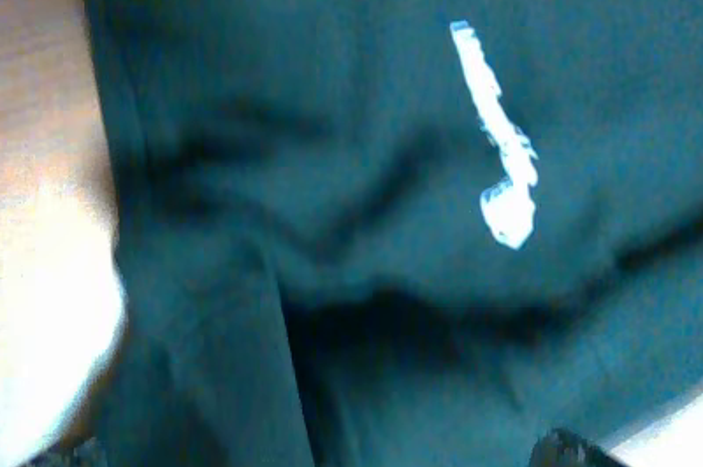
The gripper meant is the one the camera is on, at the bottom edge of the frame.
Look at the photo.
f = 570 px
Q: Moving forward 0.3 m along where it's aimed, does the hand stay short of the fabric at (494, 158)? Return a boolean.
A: False
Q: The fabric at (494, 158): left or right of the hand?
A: Right
